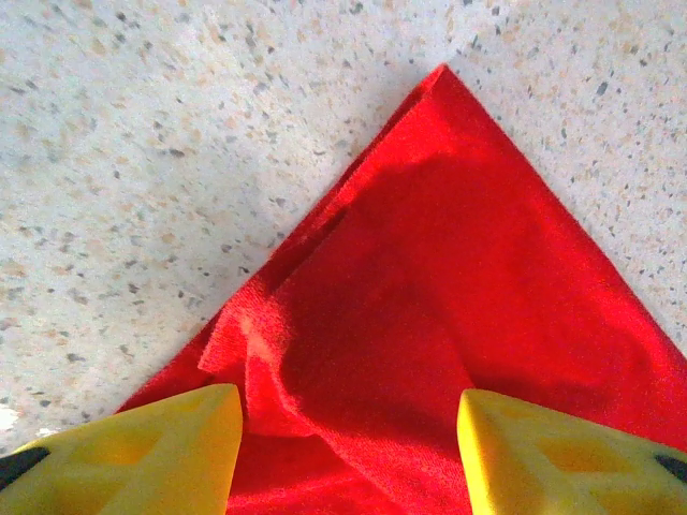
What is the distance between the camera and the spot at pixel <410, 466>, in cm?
Somewhere near 12.3 centimetres.
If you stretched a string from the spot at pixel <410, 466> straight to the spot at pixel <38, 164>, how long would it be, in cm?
roughly 12.9 centimetres
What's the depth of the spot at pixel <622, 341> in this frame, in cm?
It's about 15.5 centimetres away.
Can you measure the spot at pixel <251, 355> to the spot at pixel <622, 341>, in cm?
Best guess: 13.6 centimetres.
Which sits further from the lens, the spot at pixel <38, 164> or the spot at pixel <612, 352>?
The spot at pixel <612, 352>, it's more distant.
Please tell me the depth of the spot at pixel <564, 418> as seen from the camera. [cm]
7.4 centimetres.
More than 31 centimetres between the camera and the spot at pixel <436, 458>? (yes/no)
No
